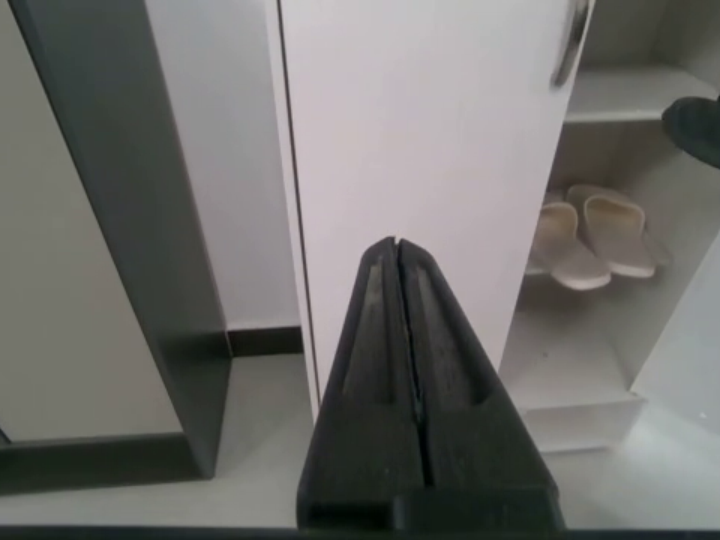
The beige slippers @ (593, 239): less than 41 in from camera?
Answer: Yes
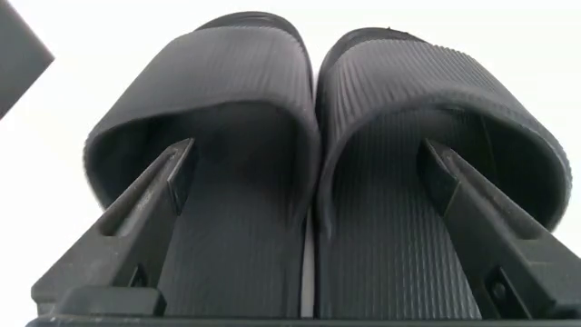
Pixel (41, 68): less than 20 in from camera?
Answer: Yes
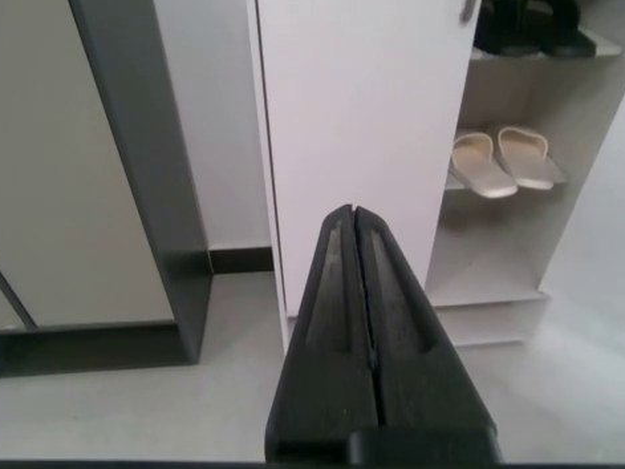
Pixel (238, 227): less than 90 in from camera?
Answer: Yes
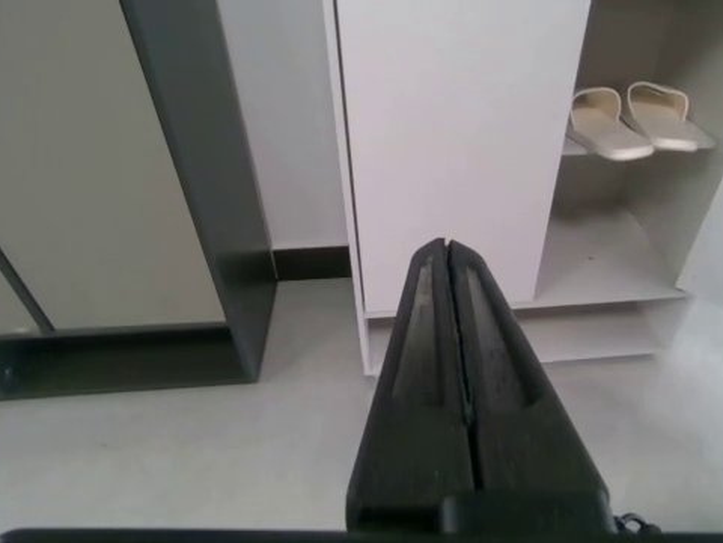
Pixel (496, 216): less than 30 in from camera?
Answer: Yes
